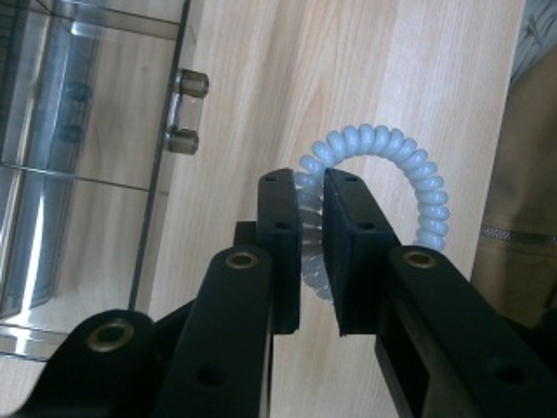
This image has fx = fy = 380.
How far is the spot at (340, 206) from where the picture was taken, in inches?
I'd estimate 3.7 in.
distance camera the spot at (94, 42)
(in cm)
That's 24.3 cm.
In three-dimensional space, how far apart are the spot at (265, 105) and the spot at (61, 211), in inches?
Somewhere around 5.8 in.
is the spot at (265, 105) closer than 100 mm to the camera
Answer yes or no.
no
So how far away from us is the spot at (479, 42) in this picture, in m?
Its depth is about 0.243 m.
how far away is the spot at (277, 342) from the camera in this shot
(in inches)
I'd say 9.6 in.
